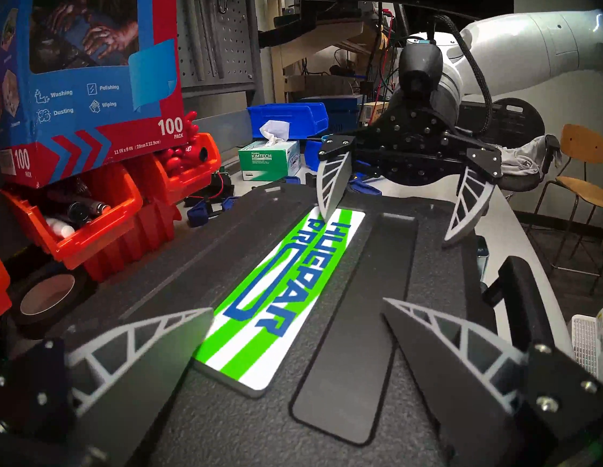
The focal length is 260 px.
**Question:** Depth estimate for the spot at pixel (87,122), please. I need it in meters.
**Answer:** 0.193 m

**Question:** Can you tell me which is farther away, the spot at pixel (177,191) or the spot at pixel (268,204)?
**Answer:** The spot at pixel (177,191)

**Question:** What's the length of the vector from the spot at pixel (235,466) to the spot at pixel (164,377) in meters?
**Answer:** 0.035 m

